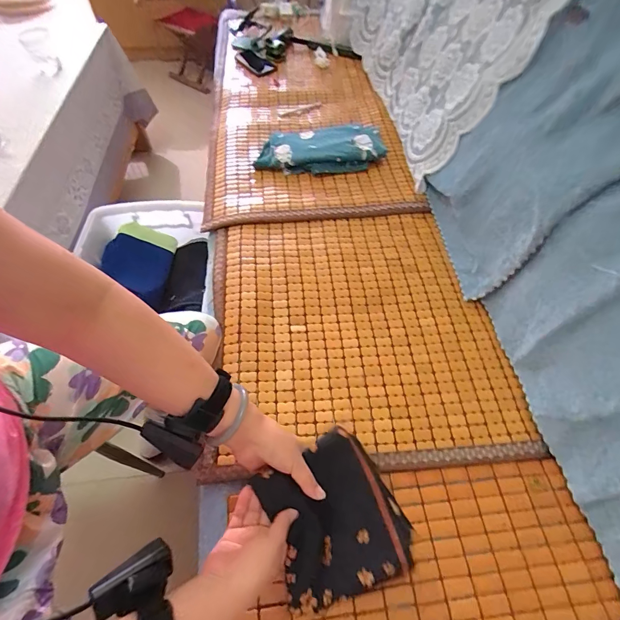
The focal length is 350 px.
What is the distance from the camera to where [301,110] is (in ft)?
3.306

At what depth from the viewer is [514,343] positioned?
1.930ft

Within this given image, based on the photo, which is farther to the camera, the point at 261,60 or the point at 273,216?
the point at 261,60

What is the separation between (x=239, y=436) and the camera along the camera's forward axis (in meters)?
0.403

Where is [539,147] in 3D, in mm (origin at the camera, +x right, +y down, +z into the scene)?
(377, -267, 575)

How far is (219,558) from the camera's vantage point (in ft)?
1.203

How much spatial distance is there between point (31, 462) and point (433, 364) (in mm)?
573

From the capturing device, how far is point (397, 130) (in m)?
0.917

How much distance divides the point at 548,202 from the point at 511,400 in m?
0.309

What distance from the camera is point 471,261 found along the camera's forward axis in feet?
2.206

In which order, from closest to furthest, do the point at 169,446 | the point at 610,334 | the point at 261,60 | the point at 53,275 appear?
the point at 53,275 → the point at 169,446 → the point at 610,334 → the point at 261,60

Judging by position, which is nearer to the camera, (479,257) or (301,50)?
(479,257)

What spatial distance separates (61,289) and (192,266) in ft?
2.442

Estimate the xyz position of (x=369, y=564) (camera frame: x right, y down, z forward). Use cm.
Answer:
(7.4, 31.7, 43.7)

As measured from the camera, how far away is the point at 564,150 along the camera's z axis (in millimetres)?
520

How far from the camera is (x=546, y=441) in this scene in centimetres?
52.3

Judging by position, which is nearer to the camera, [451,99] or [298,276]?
[298,276]

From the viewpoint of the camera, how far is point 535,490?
50.0cm

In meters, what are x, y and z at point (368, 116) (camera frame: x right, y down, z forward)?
(0.162, -0.537, 0.969)

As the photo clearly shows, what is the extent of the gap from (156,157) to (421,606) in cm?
172.4

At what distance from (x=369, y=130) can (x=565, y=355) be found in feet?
2.218

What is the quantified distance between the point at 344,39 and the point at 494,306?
963mm

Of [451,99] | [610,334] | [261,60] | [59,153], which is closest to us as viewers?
[610,334]
